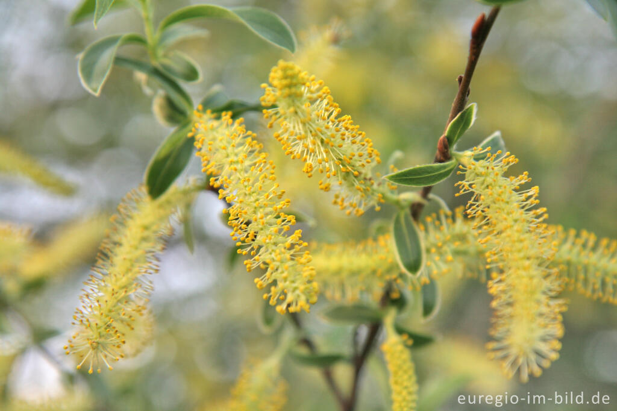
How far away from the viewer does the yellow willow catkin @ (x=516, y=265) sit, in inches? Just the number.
5.9

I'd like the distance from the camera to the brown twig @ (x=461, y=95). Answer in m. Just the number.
0.145

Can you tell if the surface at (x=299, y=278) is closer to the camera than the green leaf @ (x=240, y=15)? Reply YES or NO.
YES.

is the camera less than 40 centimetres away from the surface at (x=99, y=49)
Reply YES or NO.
YES.

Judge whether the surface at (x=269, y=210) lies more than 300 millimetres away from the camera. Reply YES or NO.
NO.

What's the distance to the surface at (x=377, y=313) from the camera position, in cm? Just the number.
18.0

